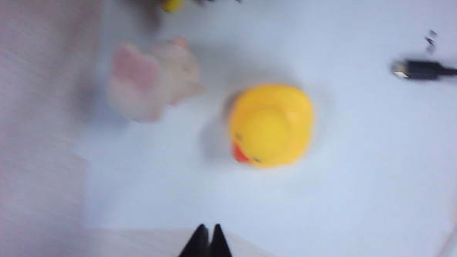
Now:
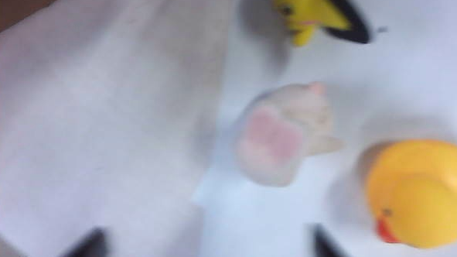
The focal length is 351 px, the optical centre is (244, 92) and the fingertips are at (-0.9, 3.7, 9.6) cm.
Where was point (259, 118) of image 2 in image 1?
[121, 56]
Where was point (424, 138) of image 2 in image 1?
[271, 83]
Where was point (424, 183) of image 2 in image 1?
[266, 112]
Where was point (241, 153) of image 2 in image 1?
[111, 92]
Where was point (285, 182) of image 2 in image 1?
[153, 115]
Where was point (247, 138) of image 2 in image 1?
[114, 77]
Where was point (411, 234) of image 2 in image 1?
[255, 149]
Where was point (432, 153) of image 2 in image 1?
[274, 91]
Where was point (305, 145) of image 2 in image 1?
[168, 83]
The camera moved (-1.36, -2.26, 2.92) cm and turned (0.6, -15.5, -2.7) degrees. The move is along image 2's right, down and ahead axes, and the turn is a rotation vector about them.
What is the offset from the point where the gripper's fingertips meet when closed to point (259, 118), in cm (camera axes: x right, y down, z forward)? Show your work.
In image 1: (121, 56)
Lens distortion: small
With the camera's turn undone = (121, 56) rotated by (-0.6, 15.5, 2.7) degrees = (222, 58)
Parallax in y = 58 - 118 = -60 px
Pixels from centre = 58 - 92 = -34 px
Depth = (focal length * move down - pixels from centre * move ahead) / parallax = (351 * (-2.26) - (-34) * 2.92) / (-60) = (-793.26 - (-99.28)) / (-60) = -693.98 / (-60) = 11.6 cm
Right of the camera = (x - centre x) * depth / focal length = (259 - 244) * 11.6 / 351 = 0.5 cm
Down from the camera = (y - centre y) * depth / focal length = (118 - 92) * 11.6 / 351 = 0.9 cm
From the fingertips = (right, down, depth) - fingertips = (0.5, 0.9, 11.6) - (-0.9, 3.7, 9.6) = (1.4, -2.8, 2.0) cm
Between the fingers? no
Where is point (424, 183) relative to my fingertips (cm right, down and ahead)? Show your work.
In image 1: (266, 112)
Lens distortion: small
With the camera's turn undone = (266, 112) rotated by (-0.6, 15.5, 2.7) degrees = (364, 120)
Parallax in y = 120 - 183 = -63 px
Pixels from centre = 120 - 92 = 28 px
Depth = (focal length * move down - pixels from centre * move ahead) / parallax = (351 * (-2.26) - 28 * 2.92) / (-63) = (-793.26 - 81.76) / (-63) = -875.02 / (-63) = 13.9 cm
Right of the camera = (x - centre x) * depth / focal length = (424 - 244) * 13.9 / 351 = 7.1 cm
Down from the camera = (y - centre y) * depth / focal length = (183 - 92) * 13.9 / 351 = 3.6 cm
From the fingertips = (right, down, depth) - fingertips = (7.1, 3.6, 13.9) - (-0.9, 3.7, 9.6) = (8.0, -0.1, 4.3) cm
Between the fingers? no
